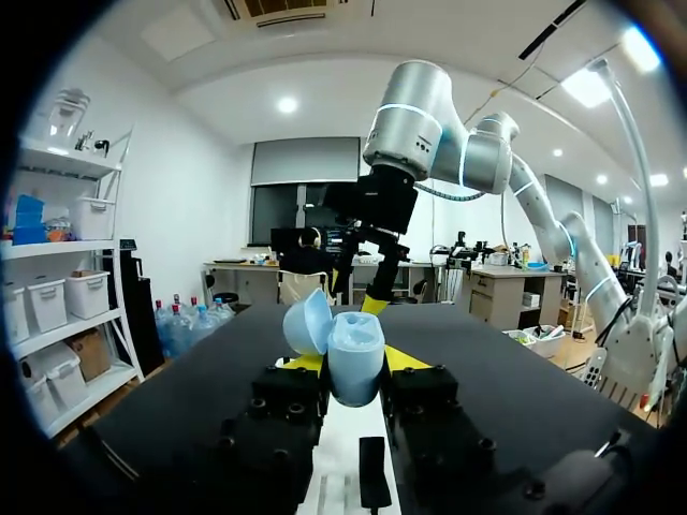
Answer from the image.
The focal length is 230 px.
Query: Say how far the surface at (x=350, y=145) is from the surface at (x=305, y=307).
Result: approximately 3.29 m
Query: How far from the camera would you say the surface at (x=308, y=114) is?
Result: approximately 2.22 m
Query: From where the camera stands, is the surface at (x=529, y=287) or the surface at (x=350, y=145) closer?
Result: the surface at (x=529, y=287)
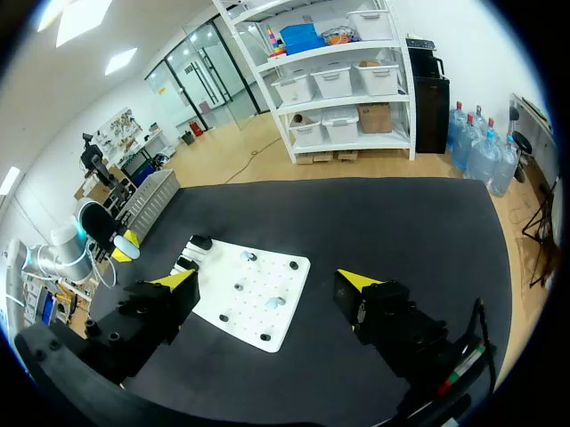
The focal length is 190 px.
Query: Say how far the surface at (x=166, y=147) is from the surface at (x=185, y=134).
Result: approximately 0.68 m
Query: How far from the camera would you say the surface at (x=212, y=141) is?
Result: approximately 3.35 m
Query: From where the camera stands, is the surface at (x=140, y=284) or the surface at (x=185, y=134) closer?
Result: the surface at (x=140, y=284)
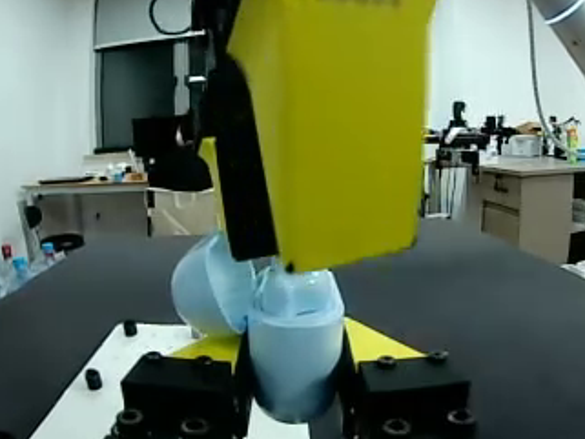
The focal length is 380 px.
Query: Say how far the surface at (x=545, y=73) is from the surface at (x=429, y=275).
Result: approximately 3.27 m
Query: How far from the camera would you say the surface at (x=124, y=164) is?
Result: approximately 2.43 m
Query: From where the camera stands, is the surface at (x=545, y=73) or the surface at (x=447, y=155) closer?
Result: the surface at (x=447, y=155)
